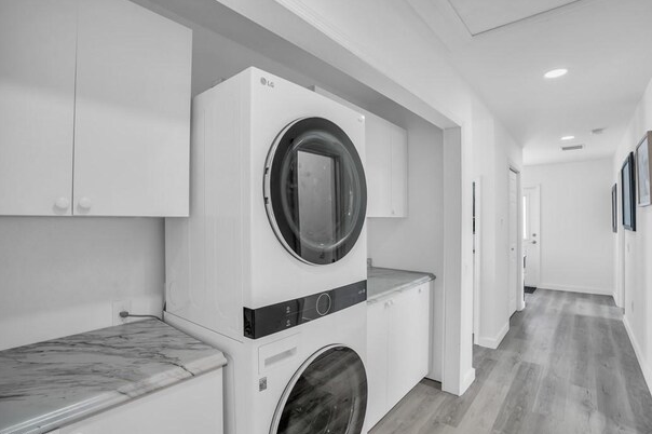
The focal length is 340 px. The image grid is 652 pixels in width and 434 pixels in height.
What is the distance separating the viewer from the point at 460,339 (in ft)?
8.44

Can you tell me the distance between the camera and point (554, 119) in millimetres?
3850

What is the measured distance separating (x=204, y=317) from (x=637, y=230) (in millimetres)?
4062

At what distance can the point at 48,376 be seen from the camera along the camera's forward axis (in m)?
1.02

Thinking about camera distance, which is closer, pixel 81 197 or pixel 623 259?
pixel 81 197

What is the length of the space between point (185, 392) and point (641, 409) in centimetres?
311

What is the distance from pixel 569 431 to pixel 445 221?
1.54 metres

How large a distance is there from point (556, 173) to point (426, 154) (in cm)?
516

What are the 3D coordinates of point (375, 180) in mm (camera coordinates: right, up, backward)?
(353, 260, -2457)

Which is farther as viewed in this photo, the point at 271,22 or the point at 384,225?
the point at 384,225

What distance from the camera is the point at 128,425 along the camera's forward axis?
97 cm

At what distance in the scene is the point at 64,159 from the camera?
104 cm

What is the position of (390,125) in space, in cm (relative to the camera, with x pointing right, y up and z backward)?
(49, 70, -263)

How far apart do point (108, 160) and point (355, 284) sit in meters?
1.10

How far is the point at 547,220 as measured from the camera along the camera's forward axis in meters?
6.57

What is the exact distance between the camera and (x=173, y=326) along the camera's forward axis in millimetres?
1492

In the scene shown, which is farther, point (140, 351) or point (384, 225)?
point (384, 225)

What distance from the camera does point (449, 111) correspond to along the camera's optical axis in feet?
7.82

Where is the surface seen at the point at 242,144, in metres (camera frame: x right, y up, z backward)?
(-0.29, 0.25, -1.18)

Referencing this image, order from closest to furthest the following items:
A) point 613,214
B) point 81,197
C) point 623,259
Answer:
point 81,197 < point 623,259 < point 613,214

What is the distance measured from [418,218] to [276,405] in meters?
1.99

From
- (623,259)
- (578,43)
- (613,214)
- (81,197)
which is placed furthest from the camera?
(613,214)

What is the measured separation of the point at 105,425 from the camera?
0.92m
